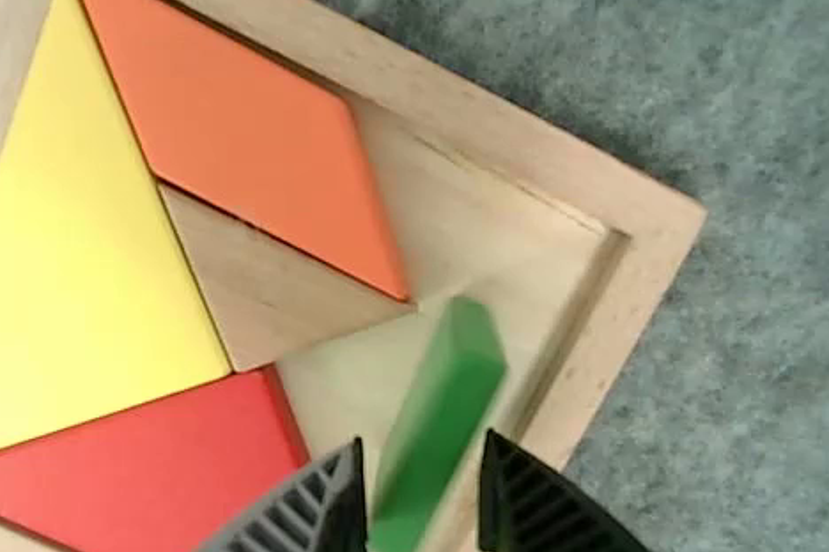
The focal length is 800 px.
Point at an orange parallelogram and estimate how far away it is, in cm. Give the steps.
Location: (241, 130)
Edge pixels: (202, 201), (277, 60)
Size in pixels = √((277 - 202)² + (201 - 60)²) = 160 px
True size ≈ 2.7 cm
Depth = focal length × true size / size in pixels = 800 × 2.7 / 160 = 13.5 cm
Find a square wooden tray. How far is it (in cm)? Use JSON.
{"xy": [650, 229], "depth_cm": 14.0}
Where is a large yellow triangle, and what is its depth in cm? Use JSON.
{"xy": [57, 273], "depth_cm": 14.4}
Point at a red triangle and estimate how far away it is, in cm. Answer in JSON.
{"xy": [133, 476], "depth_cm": 15.8}
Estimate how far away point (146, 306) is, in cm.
14.4
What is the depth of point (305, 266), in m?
0.140
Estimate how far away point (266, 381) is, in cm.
15.1
